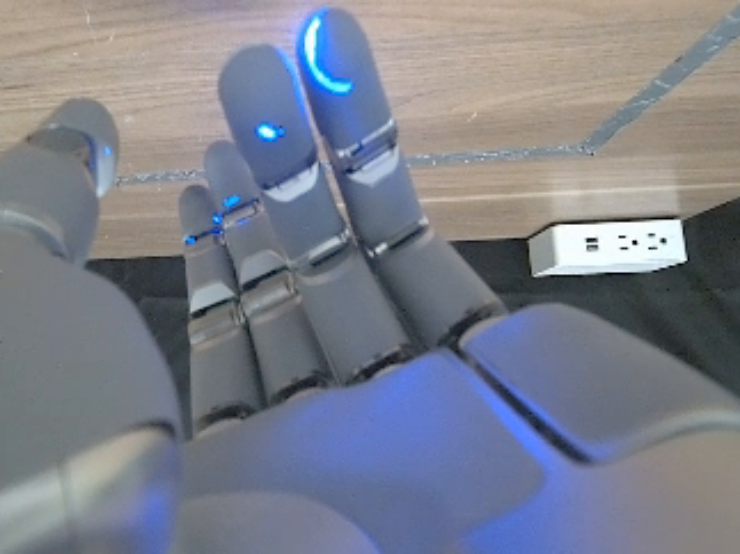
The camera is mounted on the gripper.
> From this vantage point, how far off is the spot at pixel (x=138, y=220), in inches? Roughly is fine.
About 18 in.
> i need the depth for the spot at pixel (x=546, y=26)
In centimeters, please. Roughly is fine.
About 25 cm.
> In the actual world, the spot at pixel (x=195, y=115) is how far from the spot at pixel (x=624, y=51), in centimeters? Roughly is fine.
About 23 cm.
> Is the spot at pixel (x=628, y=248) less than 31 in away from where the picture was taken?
Yes.
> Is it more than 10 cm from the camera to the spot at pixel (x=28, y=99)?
Yes.
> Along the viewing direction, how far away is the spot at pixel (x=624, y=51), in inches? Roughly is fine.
About 11 in.
